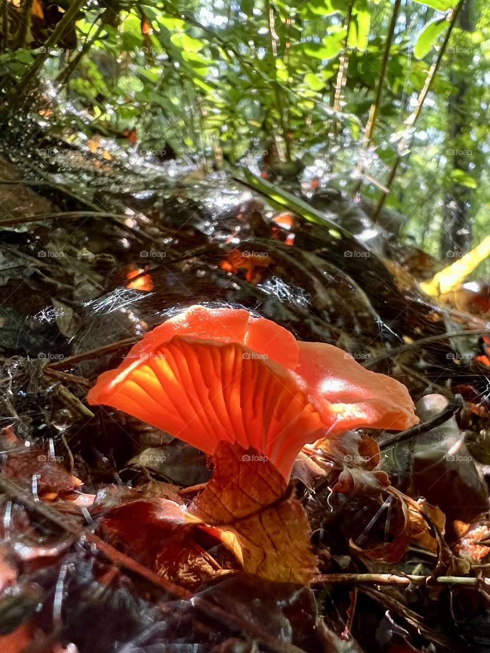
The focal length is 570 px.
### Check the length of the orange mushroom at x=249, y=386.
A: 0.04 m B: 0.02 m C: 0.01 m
A

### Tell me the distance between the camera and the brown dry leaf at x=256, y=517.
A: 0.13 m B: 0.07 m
B

